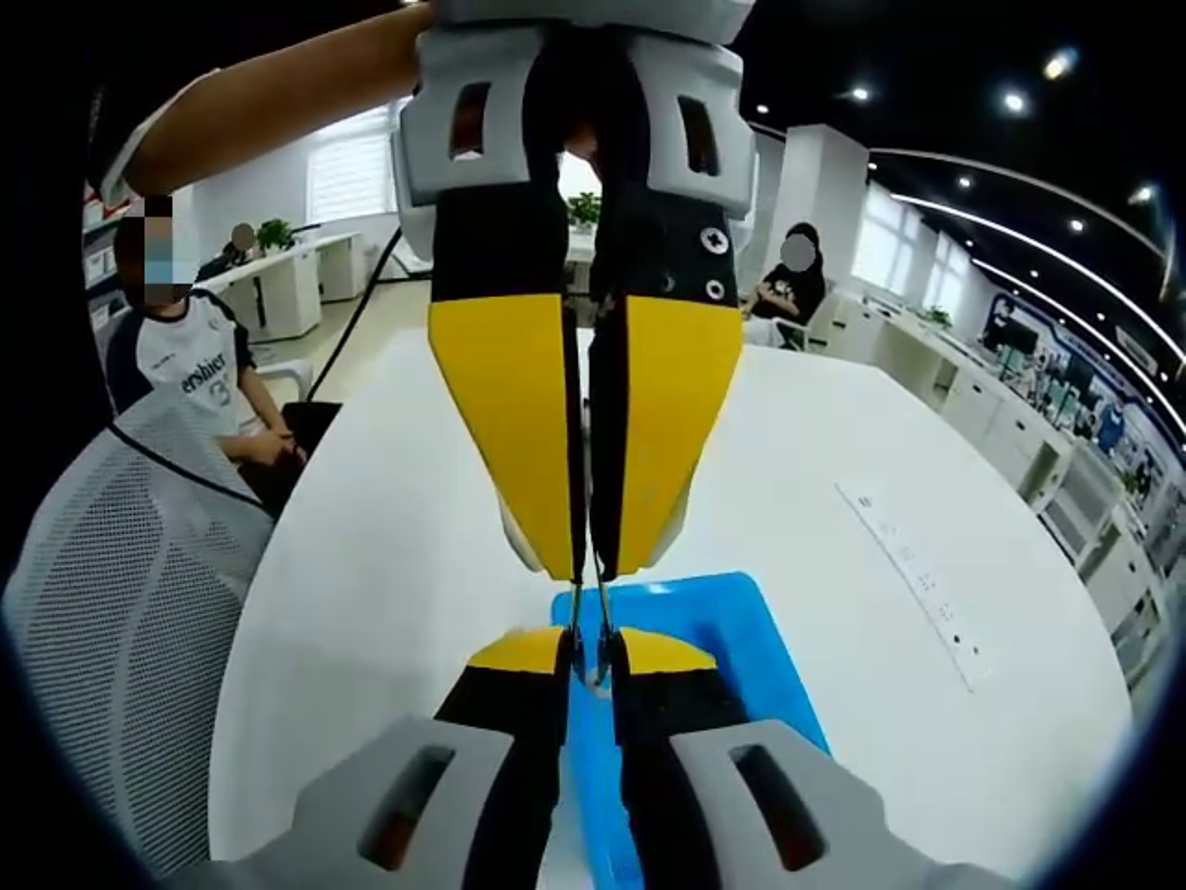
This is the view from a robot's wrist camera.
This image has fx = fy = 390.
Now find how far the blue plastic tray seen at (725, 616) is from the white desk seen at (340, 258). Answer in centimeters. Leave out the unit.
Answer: 436.7
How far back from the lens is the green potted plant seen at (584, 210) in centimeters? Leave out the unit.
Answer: 260.2
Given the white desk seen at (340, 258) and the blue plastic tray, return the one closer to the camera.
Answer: blue plastic tray
